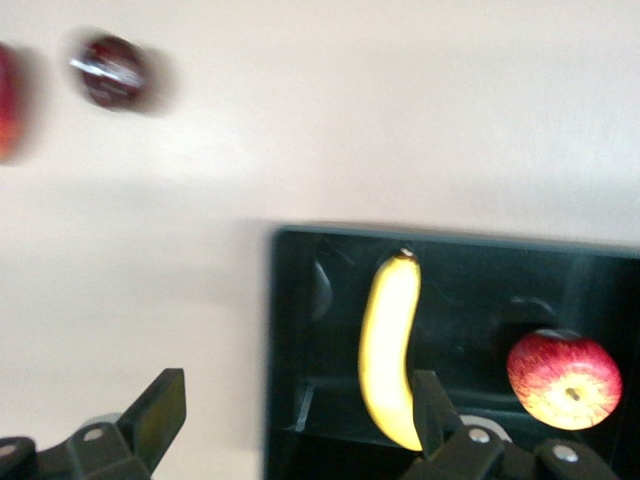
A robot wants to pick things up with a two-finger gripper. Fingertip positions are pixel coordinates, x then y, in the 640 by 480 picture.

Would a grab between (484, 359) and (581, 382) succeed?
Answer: No

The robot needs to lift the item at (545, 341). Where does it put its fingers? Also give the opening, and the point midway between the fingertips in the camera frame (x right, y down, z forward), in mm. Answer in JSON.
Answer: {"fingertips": [[511, 401], [605, 339]], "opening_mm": 90, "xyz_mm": [194, 106, 319]}

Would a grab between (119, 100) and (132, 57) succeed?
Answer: No

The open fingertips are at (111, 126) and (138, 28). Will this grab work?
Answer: Yes

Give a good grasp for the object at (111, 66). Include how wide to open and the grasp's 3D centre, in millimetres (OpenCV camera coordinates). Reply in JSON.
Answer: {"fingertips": [[115, 123], [136, 31]], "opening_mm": 81, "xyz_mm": [-176, -148, 342]}

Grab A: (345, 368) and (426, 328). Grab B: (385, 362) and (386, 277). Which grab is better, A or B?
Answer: A

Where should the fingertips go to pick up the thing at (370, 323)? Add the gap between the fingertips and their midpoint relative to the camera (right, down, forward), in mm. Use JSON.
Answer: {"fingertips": [[349, 347], [414, 350]], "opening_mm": 60, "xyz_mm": [54, 97, 359]}

